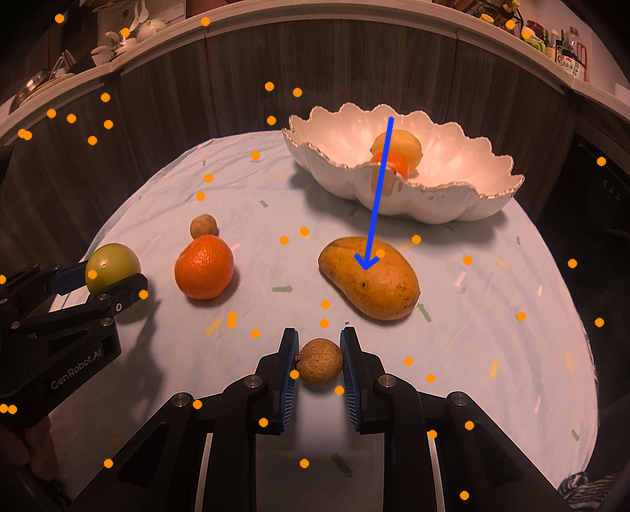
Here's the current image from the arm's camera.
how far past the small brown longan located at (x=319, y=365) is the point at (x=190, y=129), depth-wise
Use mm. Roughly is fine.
About 446 mm.
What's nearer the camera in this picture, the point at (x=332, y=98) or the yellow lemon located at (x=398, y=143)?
The yellow lemon located at (x=398, y=143) is nearer.
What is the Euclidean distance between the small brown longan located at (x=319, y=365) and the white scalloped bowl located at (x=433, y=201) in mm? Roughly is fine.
Around 142 mm, point to point.
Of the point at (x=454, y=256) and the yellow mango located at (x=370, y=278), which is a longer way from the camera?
The point at (x=454, y=256) lies farther out.
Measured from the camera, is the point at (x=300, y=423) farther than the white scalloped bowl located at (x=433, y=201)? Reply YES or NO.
NO
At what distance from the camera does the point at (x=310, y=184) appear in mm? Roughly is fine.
Maybe 270 mm.
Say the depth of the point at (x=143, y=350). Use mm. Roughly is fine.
I'd estimate 134 mm.
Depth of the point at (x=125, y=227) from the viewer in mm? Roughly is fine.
224 mm from the camera.
